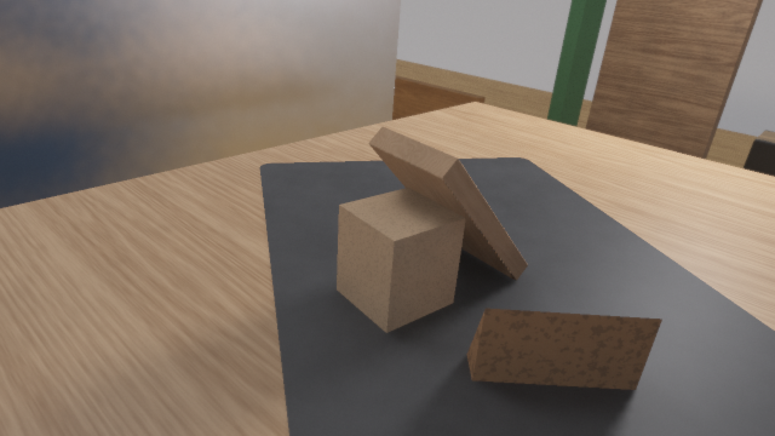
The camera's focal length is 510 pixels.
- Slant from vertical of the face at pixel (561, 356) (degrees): 0°
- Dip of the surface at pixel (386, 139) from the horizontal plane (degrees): 43°
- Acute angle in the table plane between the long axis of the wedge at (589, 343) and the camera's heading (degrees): 88°
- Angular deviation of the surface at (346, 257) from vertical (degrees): 0°
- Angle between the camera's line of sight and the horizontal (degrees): 26°
